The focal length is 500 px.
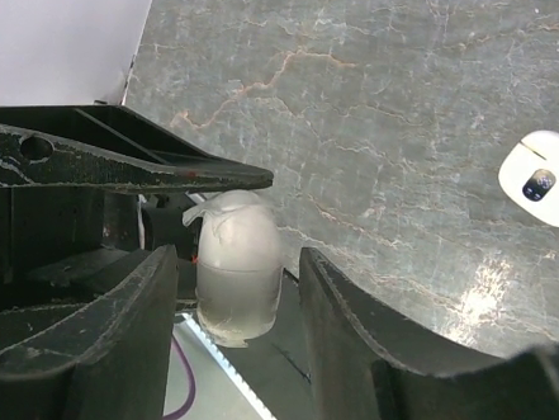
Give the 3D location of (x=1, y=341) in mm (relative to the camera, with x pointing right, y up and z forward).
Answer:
(-89, -42, 154)

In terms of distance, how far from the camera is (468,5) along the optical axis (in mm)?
337

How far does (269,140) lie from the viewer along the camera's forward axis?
1.525 feet

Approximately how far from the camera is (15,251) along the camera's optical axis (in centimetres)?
17.6

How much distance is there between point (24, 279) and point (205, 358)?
0.36 metres

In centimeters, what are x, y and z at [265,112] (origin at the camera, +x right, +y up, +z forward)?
(-1.4, 9.3, 46.8)

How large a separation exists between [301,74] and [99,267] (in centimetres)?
30.0

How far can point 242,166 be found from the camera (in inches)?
7.08

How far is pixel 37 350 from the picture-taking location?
73 millimetres

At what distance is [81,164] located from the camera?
0.15 meters

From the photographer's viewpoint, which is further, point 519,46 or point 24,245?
point 519,46

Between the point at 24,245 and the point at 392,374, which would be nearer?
the point at 392,374

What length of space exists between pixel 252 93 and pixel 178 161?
321 mm

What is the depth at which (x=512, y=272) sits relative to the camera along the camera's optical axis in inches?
12.43

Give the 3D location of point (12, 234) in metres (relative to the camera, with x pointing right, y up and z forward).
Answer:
(-0.097, -0.009, 0.172)

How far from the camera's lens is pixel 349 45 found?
0.40m

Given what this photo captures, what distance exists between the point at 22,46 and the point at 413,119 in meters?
0.53

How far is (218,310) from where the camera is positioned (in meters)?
0.14

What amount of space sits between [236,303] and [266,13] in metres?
0.40

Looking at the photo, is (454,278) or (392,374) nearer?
(392,374)

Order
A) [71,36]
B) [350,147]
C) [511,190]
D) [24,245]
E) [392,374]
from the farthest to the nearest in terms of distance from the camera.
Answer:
[71,36] → [350,147] → [511,190] → [24,245] → [392,374]

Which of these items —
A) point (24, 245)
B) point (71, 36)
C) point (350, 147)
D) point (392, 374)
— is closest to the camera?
point (392, 374)

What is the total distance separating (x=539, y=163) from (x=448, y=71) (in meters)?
0.10
